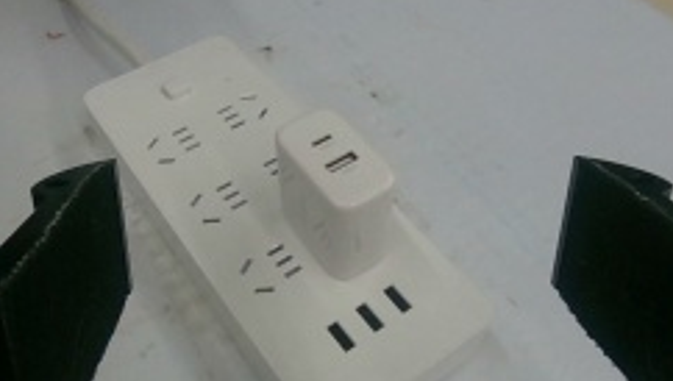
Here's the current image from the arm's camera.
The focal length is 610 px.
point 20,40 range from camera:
38cm
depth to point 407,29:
40cm
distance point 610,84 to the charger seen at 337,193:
23cm
